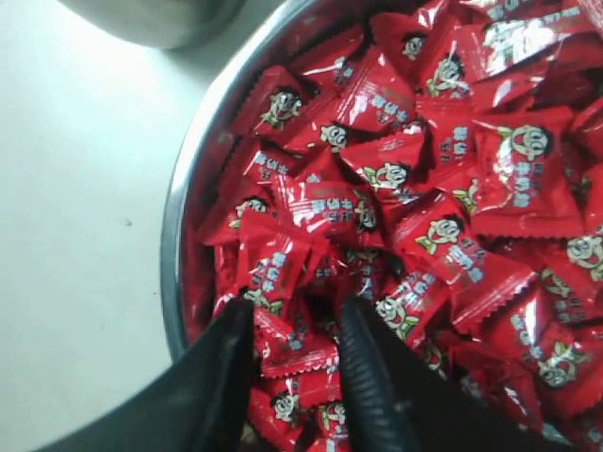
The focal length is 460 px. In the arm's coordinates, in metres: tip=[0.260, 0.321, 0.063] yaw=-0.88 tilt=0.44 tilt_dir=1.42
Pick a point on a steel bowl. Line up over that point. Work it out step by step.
Steel bowl: pixel (300, 23)
Going straight down, the gripper lands at: (340, 288)
Offset right in the picture ~ -0.014 m
Offset up in the picture ~ 0.095 m
Picture right, in the arm's axes = (cos(yaw), sin(yaw)) = (cos(-0.88), sin(-0.88)) = (0.637, -0.771)
Picture up, in the arm's axes = (-sin(yaw), cos(yaw)) = (0.771, 0.637)
Move = offset right * picture right + offset up * picture up = -0.014 * (0.637, -0.771) + 0.095 * (0.771, 0.637) = (0.064, 0.071) m
Target = tip + move = (0.260, 0.321) + (0.064, 0.071) = (0.324, 0.392) m
Distance to move = sqrt(0.064**2 + 0.071**2) = 0.096 m
Lined up to begin with (within 0.02 m)? 0.096 >= 0.02, so no
